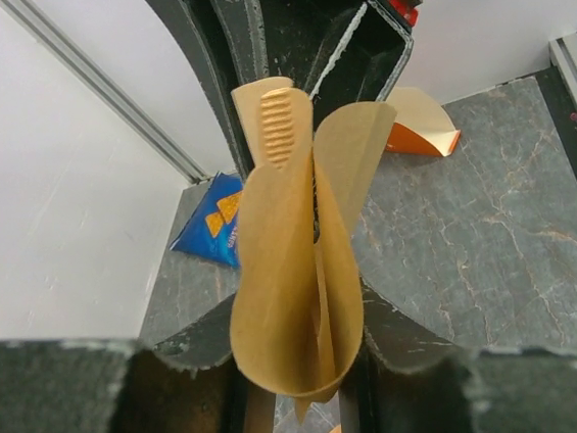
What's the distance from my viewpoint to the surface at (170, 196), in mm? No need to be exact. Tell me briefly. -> Its depth is about 936 mm.
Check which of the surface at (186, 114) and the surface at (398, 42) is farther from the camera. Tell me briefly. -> The more distant is the surface at (186, 114).
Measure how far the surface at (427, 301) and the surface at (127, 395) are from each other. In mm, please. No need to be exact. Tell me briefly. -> It comes to 550 mm.
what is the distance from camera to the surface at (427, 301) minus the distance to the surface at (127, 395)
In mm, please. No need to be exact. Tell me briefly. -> 509 mm, approximately.
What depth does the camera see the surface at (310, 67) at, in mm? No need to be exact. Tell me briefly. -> 144 mm from the camera.
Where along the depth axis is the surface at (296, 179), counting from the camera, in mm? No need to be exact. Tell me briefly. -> Estimated at 87 mm.
